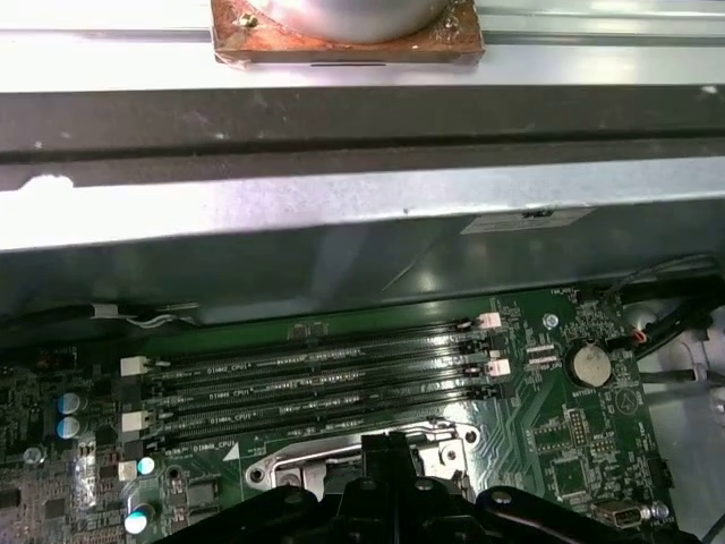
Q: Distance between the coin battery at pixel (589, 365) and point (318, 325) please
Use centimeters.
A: 13.1cm
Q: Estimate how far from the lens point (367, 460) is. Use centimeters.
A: 13.3cm
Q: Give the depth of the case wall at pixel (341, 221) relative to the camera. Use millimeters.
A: 56mm
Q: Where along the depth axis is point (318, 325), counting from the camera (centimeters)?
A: 20.0cm
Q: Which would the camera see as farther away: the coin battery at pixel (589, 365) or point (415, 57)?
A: point (415, 57)
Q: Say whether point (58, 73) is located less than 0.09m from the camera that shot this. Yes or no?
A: no
